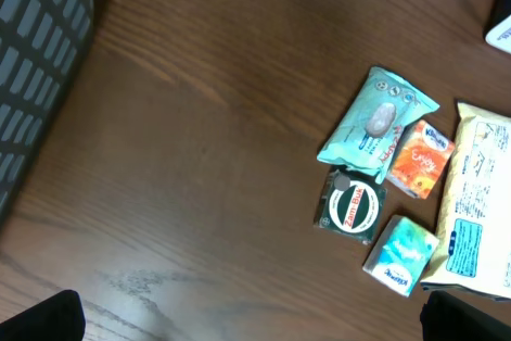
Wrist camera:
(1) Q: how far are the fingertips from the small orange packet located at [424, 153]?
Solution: The gap is 13.8 inches.
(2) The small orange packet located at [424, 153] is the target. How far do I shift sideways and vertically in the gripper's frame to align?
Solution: To line the gripper up with the small orange packet located at [424, 153] in its own frame, it should move 7.5 inches to the right and 2.5 inches down.
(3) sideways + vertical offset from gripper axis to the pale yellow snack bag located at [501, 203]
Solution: Go 10.8 inches to the right and 4.4 inches down.
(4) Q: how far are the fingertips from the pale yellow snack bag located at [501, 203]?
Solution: The gap is 15.7 inches.
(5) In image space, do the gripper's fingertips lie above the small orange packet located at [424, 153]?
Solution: No.
